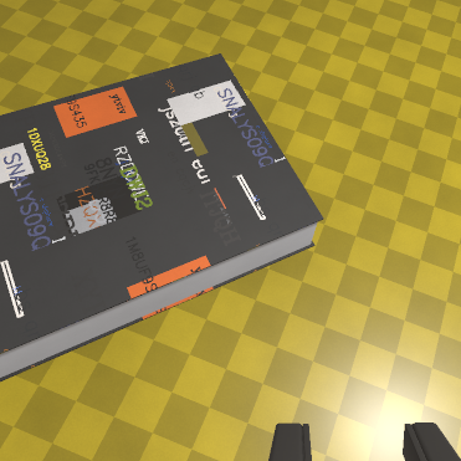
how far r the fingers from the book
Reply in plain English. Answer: The distance from the fingertips to the book is 164 millimeters.
